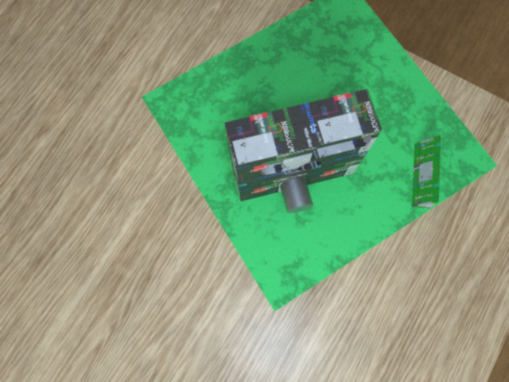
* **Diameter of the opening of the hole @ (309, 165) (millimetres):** 33 mm
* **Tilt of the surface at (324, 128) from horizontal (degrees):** 0 degrees
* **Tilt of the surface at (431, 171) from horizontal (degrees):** 62 degrees
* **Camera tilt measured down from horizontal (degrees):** 75 degrees
